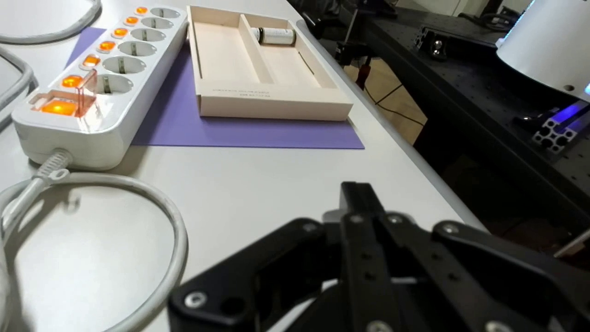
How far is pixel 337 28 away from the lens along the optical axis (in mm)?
743

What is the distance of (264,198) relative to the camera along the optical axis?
11.79 inches

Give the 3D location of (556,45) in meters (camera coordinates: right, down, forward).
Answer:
(0.334, -0.157, 0.437)

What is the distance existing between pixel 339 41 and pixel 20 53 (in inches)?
19.10

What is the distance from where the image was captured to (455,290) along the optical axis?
0.271 ft

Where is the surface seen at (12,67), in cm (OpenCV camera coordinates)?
(-29.7, -10.4, 35.3)

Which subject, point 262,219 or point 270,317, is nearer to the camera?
point 270,317

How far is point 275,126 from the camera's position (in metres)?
0.385

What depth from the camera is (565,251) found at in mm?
326

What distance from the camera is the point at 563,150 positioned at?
38.5 centimetres

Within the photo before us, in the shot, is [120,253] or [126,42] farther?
[126,42]

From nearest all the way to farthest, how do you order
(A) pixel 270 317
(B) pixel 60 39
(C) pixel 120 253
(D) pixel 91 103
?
(A) pixel 270 317 → (C) pixel 120 253 → (D) pixel 91 103 → (B) pixel 60 39

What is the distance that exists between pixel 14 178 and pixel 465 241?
11.87 inches

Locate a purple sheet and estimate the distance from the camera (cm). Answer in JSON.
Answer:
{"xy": [258, 133], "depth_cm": 36.6}

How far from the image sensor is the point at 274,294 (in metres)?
0.105

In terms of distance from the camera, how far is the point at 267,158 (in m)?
0.340

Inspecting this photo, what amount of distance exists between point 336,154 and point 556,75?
321mm

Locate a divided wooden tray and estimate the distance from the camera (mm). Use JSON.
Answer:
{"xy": [271, 108], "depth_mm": 379}
